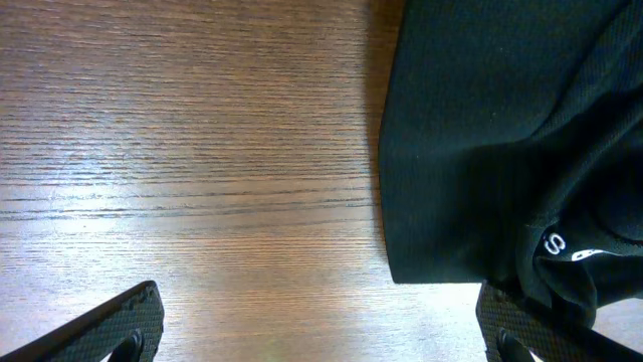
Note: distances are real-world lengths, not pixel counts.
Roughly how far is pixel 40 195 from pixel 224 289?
100 millimetres

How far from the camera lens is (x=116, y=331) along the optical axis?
0.074 m

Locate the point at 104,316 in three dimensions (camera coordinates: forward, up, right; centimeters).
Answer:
(7.2, -3.0, -4.8)

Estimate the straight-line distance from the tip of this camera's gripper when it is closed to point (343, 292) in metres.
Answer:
0.115

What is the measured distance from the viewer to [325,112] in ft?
0.426

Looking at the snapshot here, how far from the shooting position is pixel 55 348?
5.9 centimetres

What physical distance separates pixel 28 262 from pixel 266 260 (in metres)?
0.118

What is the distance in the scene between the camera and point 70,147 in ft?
0.417

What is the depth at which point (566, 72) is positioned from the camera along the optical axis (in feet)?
0.403

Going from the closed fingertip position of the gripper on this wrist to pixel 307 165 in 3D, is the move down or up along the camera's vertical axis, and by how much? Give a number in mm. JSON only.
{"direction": "up", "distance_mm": 41}

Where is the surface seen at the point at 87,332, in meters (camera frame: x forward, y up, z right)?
(0.066, -0.031, -0.048)

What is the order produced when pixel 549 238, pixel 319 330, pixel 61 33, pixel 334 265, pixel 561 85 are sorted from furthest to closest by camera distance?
pixel 319 330 → pixel 334 265 → pixel 549 238 → pixel 561 85 → pixel 61 33

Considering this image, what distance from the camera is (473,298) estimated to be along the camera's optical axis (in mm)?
225

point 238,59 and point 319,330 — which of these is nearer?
point 238,59

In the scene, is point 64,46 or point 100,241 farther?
point 100,241

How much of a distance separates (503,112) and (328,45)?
74 mm

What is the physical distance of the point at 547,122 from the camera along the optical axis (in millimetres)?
135

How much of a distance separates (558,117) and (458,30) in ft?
0.195

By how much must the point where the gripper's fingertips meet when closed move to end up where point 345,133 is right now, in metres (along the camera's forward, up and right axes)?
(0.041, 0.054, 0.010)

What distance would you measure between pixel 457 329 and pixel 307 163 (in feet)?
0.640

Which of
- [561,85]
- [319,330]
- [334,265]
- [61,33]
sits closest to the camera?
[61,33]

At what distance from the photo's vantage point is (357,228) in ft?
0.562

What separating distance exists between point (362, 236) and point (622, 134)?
0.120m

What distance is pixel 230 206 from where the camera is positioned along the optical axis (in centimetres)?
15.3

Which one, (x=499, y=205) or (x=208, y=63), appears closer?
(x=208, y=63)

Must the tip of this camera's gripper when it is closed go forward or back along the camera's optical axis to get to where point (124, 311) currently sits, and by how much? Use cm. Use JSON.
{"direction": "back", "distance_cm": 1.8}

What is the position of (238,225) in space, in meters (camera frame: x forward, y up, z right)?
(0.161, -0.022, -0.041)
